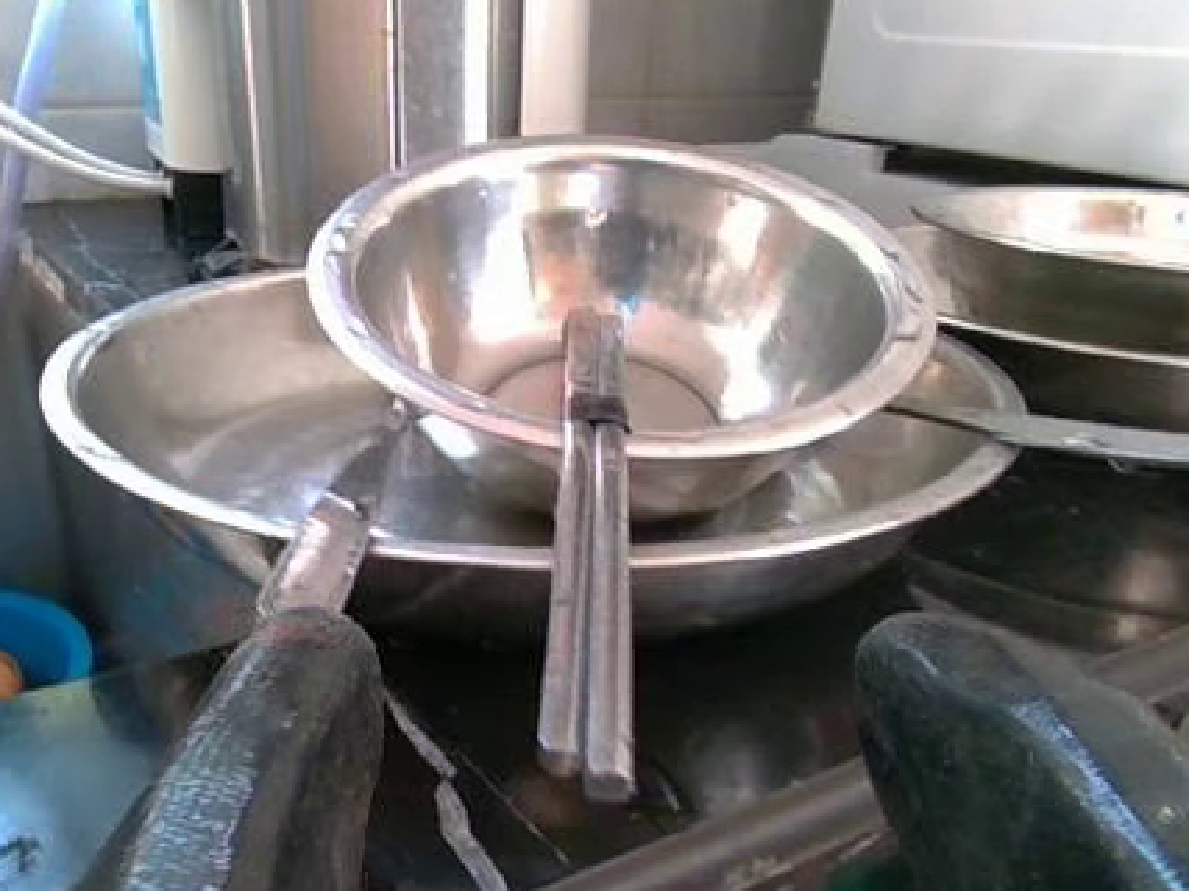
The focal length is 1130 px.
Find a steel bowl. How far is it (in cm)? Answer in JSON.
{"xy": [772, 304], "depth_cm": 24.5}
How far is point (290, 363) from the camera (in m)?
0.278
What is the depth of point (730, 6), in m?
0.668
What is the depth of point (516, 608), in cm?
17.6
